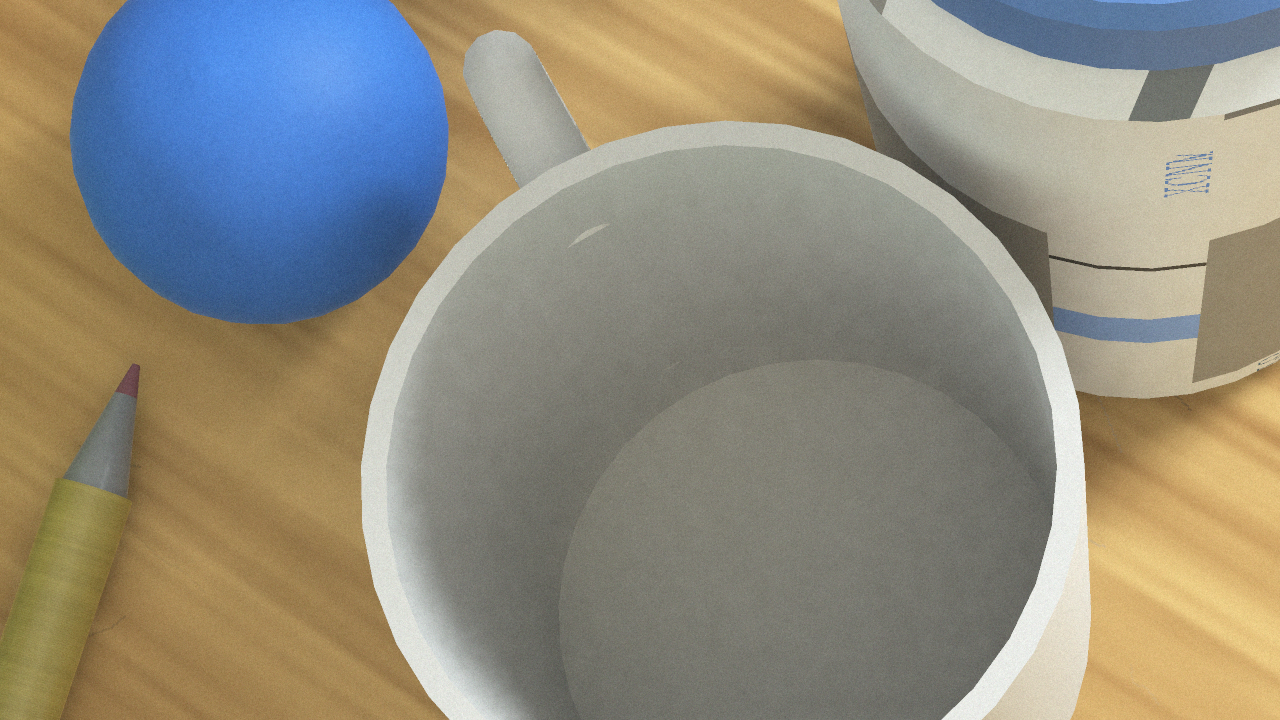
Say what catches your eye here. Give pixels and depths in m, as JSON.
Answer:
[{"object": "ball", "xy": [259, 150], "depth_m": 0.375}]

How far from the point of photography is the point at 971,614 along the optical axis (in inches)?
15.40

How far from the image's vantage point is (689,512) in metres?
0.40

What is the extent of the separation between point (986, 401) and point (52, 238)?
159 millimetres

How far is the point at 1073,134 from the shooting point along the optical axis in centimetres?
28.4

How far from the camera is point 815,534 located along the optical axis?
1.306 feet

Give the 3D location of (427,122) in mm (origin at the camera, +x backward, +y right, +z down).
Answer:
(-392, -31, -35)

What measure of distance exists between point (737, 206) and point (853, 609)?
8.7 centimetres

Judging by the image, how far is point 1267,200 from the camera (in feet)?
1.01

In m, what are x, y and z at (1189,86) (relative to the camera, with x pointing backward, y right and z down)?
(-0.274, 0.057, -0.028)

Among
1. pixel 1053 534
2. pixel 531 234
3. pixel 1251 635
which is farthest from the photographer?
pixel 1251 635

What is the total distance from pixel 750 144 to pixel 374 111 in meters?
0.09

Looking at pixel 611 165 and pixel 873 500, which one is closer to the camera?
pixel 611 165

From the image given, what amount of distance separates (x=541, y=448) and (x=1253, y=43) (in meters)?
0.14

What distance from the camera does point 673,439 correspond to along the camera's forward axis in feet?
1.33

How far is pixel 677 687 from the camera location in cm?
39.6

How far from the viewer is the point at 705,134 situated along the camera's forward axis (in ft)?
1.02

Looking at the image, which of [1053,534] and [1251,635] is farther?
[1251,635]
